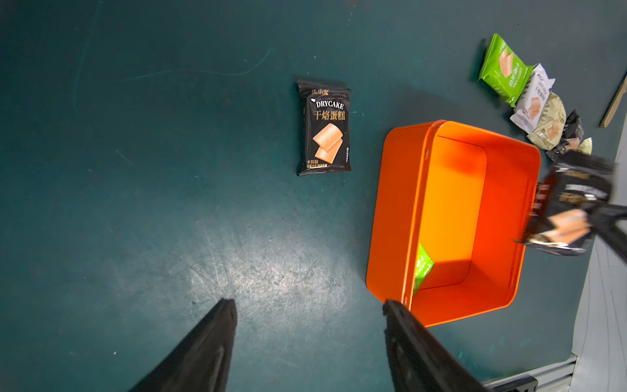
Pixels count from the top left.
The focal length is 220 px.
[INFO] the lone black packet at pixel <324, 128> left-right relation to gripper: Right
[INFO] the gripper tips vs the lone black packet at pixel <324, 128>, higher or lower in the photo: Lower
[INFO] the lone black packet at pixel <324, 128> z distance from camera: 18.9 cm
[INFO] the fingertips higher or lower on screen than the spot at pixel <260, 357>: Higher
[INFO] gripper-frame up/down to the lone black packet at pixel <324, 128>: Up 4.8 cm
